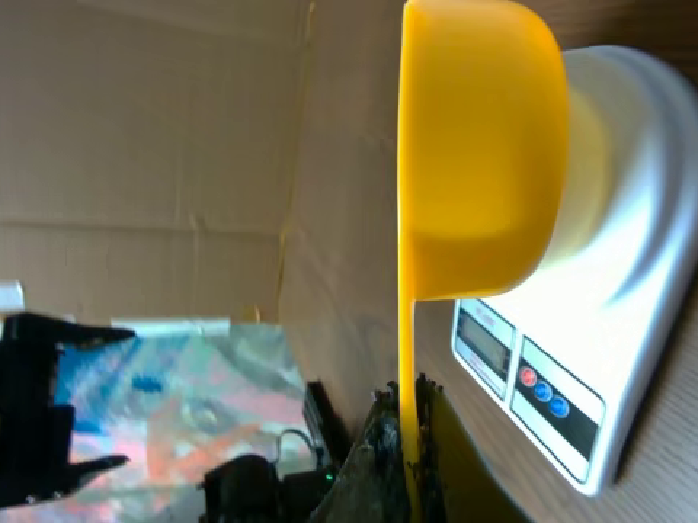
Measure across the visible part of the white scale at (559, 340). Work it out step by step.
Real size ≈ 21.2 cm
Opposite edges: (520, 428), (662, 64)
Size in pixels = √((662 − 520)² + (428 − 64)²) = 391 px
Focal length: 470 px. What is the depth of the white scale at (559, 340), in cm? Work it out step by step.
Distance = focal length × real size ÷ size in pixels = 470 × 21.2 ÷ 391 = 25.5 cm
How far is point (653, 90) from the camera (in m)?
0.199
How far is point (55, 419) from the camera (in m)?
0.367
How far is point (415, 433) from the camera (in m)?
0.074
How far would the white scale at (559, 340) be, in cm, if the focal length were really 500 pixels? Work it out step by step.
Distance = focal length × real size ÷ size in pixels = 500 × 21.2 ÷ 391 = 27.1 cm
